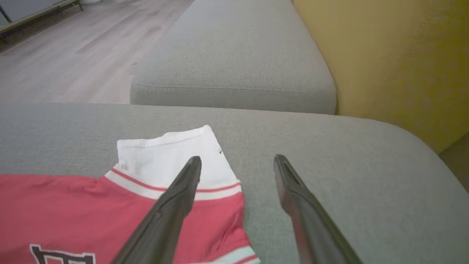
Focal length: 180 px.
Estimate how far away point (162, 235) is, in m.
0.061
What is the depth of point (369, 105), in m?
0.396
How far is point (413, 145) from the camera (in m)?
0.288
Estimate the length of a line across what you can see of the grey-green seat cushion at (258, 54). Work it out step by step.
True size ~ 49.1 cm
Edge pixels: (153, 49), (322, 57)
Size in pixels = sqrt((322 - 153)**2 + (57 - 49)**2) = 169 px
